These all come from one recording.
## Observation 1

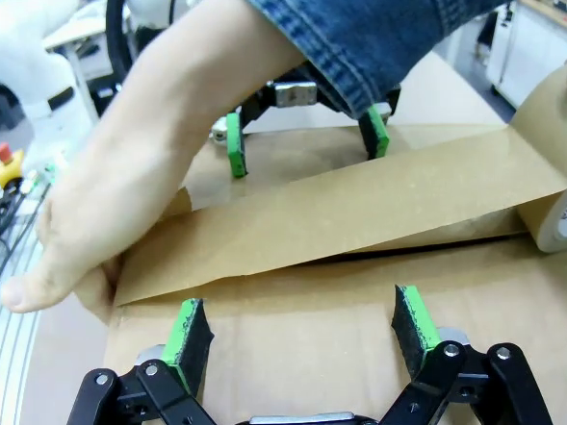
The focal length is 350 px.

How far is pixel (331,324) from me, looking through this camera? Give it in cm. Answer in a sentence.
I'd say 15.4 centimeters.
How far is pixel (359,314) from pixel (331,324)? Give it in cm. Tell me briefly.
~1.4 centimeters
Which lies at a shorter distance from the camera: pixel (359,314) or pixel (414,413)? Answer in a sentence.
That's pixel (414,413).
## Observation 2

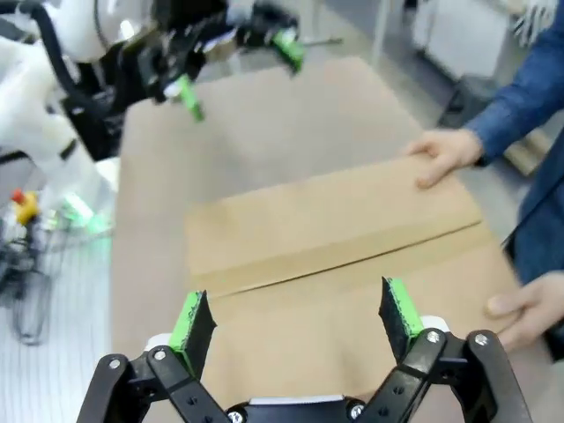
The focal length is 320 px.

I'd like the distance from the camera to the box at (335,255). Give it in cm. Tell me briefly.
37.1 centimeters from the camera.
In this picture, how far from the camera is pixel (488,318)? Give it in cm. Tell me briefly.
About 30.3 centimeters from the camera.
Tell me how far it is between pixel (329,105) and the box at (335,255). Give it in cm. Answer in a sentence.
The distance is about 41.8 centimeters.
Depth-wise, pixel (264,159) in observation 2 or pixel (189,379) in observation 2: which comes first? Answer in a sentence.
It looks like pixel (189,379) in observation 2 is nearer.
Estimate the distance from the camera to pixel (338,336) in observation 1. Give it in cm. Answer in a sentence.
The depth is 14.8 centimeters.
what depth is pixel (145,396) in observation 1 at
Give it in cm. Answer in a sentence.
It's 8.6 centimeters away.
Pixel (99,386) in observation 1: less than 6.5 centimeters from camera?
No
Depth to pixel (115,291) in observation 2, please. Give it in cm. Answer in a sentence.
I'd say 44.5 centimeters.
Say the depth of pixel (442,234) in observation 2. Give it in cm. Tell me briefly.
Approximately 37.0 centimeters.
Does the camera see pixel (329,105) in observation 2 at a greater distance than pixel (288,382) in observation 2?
Yes
